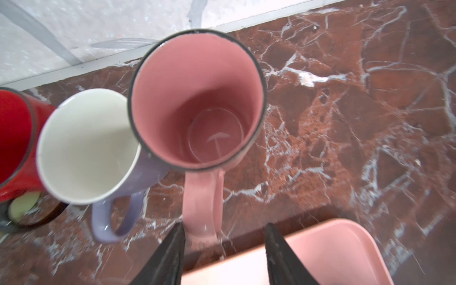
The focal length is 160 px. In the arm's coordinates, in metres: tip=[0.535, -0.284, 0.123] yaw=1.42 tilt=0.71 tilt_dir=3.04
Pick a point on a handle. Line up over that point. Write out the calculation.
Handle: at (203, 186)
Spot straight below the gripper: (229, 208)
Error right in the image ≈ -0.013 m
Error up in the image ≈ 0.025 m
Image right, in the arm's axes = (cos(yaw), sin(yaw)) = (cos(1.42), sin(1.42)) = (0.150, 0.989)
Image up, in the arm's axes = (-sin(yaw), cos(yaw)) = (-0.989, 0.150)
Move = error right · image right + error up · image up = -0.013 · (0.150, 0.989) + 0.025 · (-0.989, 0.150) = (-0.027, -0.009) m
New position = tip + move = (0.535, -0.284) + (-0.027, -0.009) = (0.508, -0.293) m
Length of the move = √((-0.027)² + (-0.009)²) = 0.028 m
Lined up before the move (within 0.02 m)? 0.028 ≥ 0.02, so no
